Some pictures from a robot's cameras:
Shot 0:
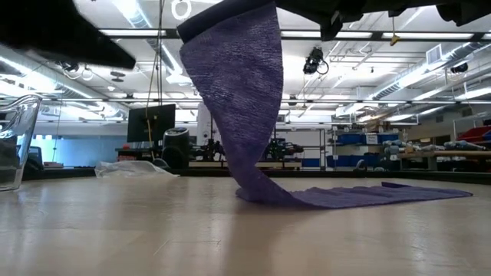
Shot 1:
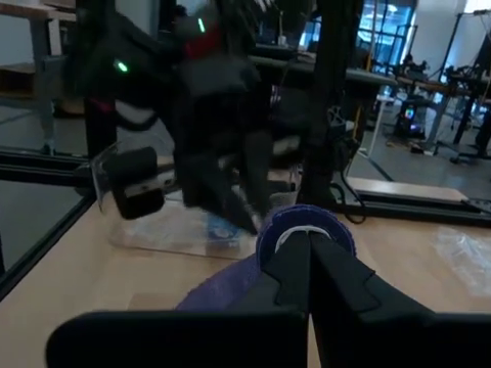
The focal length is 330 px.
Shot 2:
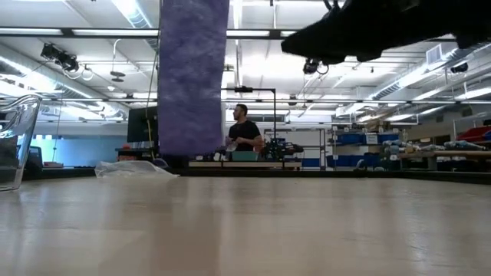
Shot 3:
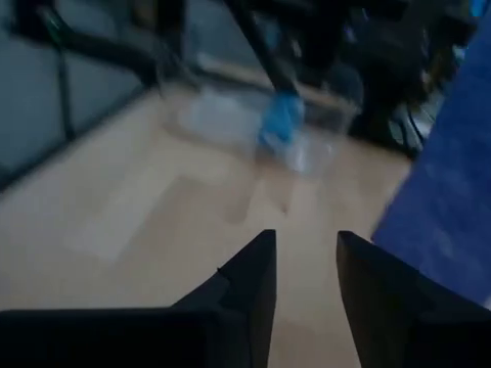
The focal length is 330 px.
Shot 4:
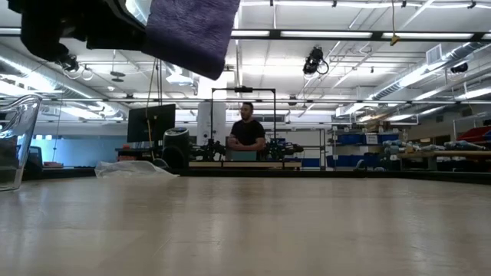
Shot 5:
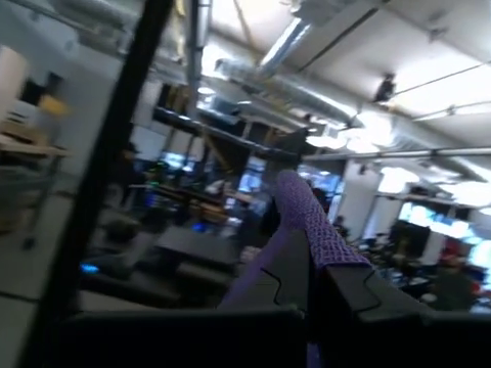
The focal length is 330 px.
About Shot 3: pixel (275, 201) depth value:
0.368 m
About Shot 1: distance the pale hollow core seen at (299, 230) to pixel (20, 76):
2.999 m
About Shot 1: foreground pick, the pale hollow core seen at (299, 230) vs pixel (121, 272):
The pale hollow core seen at (299, 230)
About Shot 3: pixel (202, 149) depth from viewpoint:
0.423 m
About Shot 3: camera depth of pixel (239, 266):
0.076 m
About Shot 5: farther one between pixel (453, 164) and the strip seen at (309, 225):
Pixel (453, 164)
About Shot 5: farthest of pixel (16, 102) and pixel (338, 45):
Pixel (338, 45)
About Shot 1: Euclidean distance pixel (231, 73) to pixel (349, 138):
0.343 m
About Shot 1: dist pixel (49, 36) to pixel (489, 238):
2.827 m
